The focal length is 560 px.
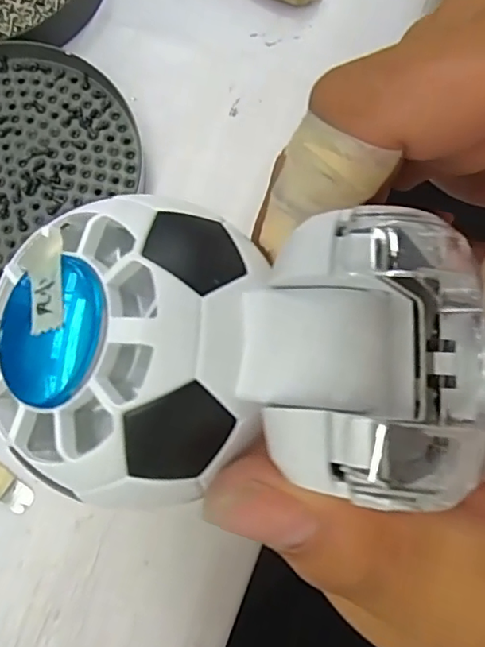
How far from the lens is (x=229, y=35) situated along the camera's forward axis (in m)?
0.254

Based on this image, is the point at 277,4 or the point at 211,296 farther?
the point at 277,4

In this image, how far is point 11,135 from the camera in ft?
0.760

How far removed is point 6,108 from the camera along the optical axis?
0.233 metres

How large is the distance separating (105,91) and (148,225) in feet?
0.551

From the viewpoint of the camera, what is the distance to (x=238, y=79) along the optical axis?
249mm

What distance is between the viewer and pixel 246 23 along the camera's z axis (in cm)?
25.4

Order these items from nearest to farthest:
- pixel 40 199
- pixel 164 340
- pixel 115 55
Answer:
pixel 164 340
pixel 40 199
pixel 115 55

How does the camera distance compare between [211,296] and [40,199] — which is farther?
[40,199]

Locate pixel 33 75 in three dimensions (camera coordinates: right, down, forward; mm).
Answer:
(-95, -112, 236)

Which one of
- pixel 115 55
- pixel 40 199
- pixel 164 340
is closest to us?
pixel 164 340

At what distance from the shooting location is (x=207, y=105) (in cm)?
24.9

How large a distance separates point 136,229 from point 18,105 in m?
0.178

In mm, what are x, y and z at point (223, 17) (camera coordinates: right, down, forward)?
(-9, -149, 256)

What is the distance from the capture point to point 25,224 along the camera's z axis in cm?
22.6

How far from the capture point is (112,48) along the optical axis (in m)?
0.251

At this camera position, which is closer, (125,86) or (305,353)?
(305,353)

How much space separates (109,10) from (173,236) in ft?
0.700

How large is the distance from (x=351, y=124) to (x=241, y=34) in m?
0.192

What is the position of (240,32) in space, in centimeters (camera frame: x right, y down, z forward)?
(-0.1, -14.0, 25.4)

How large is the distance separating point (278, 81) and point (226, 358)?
194 mm

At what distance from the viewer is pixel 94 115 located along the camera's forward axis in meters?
0.235
